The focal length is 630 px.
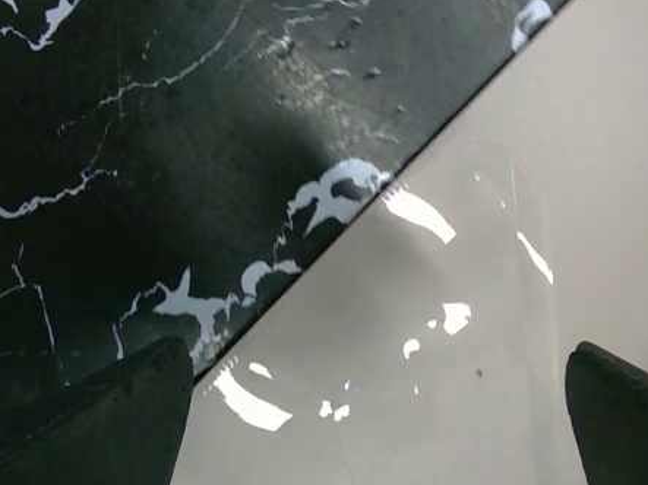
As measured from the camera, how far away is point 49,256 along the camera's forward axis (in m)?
0.165

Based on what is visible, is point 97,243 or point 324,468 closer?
point 97,243

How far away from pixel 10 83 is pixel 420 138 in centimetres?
10.2

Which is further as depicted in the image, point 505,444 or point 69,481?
point 505,444

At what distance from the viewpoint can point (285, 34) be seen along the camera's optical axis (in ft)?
0.538

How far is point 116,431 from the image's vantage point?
0.110 metres

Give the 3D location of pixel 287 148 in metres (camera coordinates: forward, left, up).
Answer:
(0.171, 0.009, 0.025)

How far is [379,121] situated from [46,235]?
0.090m

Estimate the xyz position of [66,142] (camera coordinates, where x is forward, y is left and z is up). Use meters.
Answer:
(0.160, 0.061, 0.024)

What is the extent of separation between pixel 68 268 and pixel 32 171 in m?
0.025

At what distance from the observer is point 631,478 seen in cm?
10.4

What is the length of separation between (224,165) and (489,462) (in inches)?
5.23

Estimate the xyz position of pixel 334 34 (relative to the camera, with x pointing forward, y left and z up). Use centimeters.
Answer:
(16.6, -0.3, 5.3)

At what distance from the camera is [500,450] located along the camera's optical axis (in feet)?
0.689

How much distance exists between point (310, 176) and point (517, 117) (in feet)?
0.207

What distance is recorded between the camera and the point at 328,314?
0.184 metres

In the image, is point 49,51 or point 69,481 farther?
point 49,51

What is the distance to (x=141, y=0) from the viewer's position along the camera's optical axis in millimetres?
156

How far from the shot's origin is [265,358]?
18.4cm

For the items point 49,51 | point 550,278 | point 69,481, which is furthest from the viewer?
point 550,278

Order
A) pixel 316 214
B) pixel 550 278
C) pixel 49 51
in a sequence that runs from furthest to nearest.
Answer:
1. pixel 550 278
2. pixel 316 214
3. pixel 49 51

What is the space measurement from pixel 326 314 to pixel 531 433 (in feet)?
0.291

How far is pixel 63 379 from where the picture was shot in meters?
0.174
